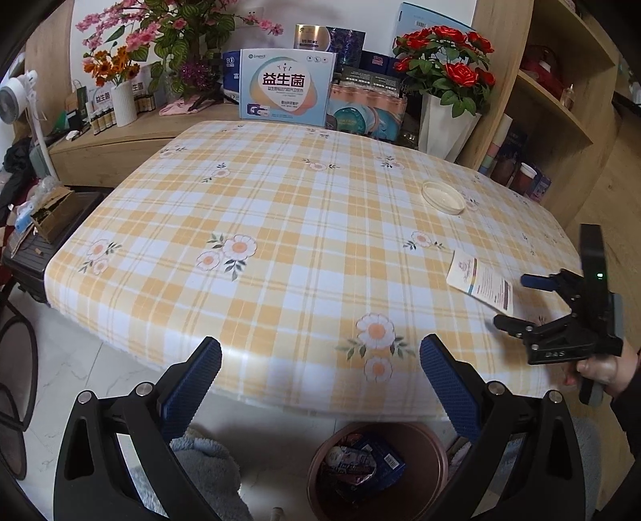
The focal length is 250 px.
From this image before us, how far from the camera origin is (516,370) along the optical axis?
204 mm

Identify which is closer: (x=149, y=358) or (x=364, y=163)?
(x=149, y=358)

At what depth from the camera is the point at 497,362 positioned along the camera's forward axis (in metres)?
0.211

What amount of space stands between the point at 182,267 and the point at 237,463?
1.819 feet

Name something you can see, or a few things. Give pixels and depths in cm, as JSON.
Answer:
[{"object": "brown trash bin", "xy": [421, 461], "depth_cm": 35.0}, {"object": "card", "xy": [481, 283], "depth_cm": 26.7}]

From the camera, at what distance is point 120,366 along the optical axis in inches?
21.15

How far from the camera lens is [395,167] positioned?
1.502 ft

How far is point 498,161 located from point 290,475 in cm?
110.6

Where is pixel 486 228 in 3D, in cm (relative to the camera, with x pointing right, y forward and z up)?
(31.1, 37.8, 7.1)

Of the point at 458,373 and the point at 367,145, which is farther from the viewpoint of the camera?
the point at 367,145

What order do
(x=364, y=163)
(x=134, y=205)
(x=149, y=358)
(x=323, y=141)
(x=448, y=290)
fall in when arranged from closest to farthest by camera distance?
(x=149, y=358) < (x=448, y=290) < (x=134, y=205) < (x=364, y=163) < (x=323, y=141)

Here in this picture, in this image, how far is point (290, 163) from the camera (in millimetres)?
404

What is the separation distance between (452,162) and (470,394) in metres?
0.728

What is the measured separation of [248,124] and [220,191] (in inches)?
12.53

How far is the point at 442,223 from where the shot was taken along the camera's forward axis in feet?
1.161

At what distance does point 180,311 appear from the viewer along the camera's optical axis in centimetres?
20.6

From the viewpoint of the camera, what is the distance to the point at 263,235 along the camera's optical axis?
282 mm

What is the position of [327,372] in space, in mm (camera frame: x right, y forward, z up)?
(8, 195, -89)
